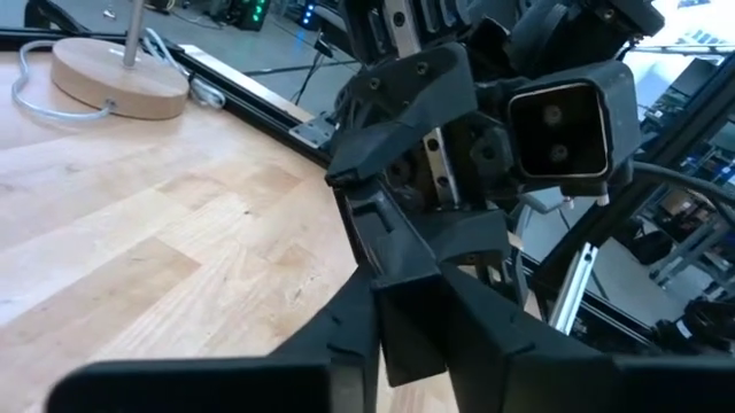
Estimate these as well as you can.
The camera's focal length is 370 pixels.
Query: Of the spot at column 241, row 43 and the spot at column 586, row 270, which one is farther from the camera?
Result: the spot at column 241, row 43
Query: Does the spot at column 45, row 350 lie farther from the camera than the spot at column 285, row 62?
Result: no
Query: Going by depth from the camera, is the spot at column 408, row 389 the nearer one relative to the spot at column 279, row 47?
Result: yes
Query: Range to the spot at column 492, row 199? Round it.
Result: approx. 20 cm
